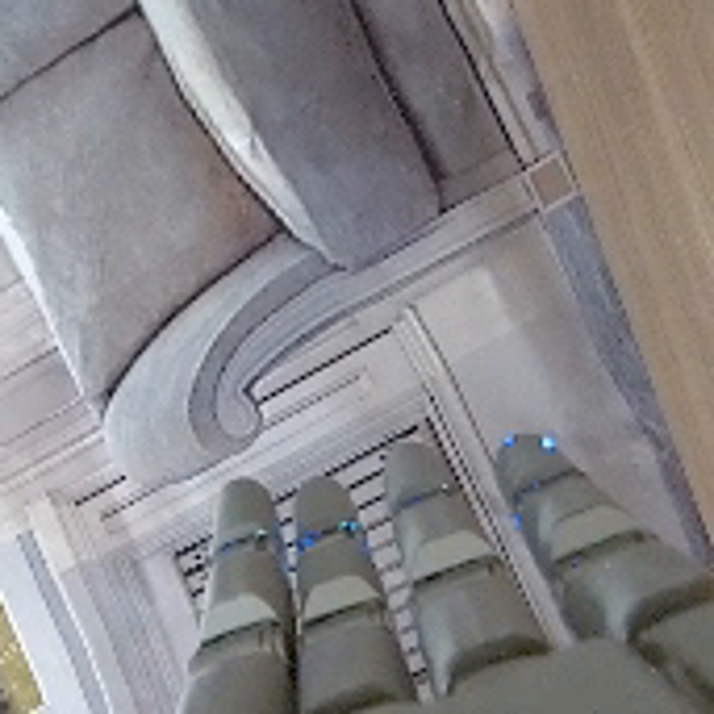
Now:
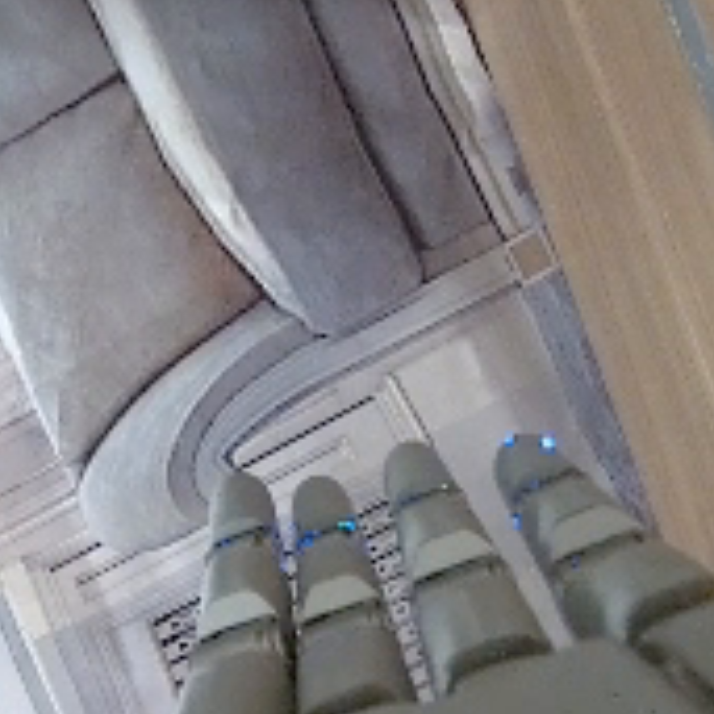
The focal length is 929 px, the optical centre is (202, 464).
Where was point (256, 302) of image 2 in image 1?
[275, 235]
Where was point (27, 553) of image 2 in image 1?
[52, 487]
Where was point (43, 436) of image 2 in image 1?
[66, 373]
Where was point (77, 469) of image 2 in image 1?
[99, 405]
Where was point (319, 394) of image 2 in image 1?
[338, 326]
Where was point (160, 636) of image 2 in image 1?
[184, 567]
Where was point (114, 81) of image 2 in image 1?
[131, 14]
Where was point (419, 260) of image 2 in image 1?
[437, 190]
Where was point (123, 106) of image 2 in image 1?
[140, 39]
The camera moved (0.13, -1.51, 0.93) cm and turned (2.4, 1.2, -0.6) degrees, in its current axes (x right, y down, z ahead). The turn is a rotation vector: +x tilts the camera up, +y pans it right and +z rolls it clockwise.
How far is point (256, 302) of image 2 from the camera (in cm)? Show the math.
Match in image 1: (275, 235)
Lens distortion: small, but non-square pixels can throw off triangulation
Depth ≈ 61.5 cm
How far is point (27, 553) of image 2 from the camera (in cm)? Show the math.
Match in image 1: (52, 487)
Lens distortion: small, but non-square pixels can throw off triangulation
Depth ≈ 64.0 cm
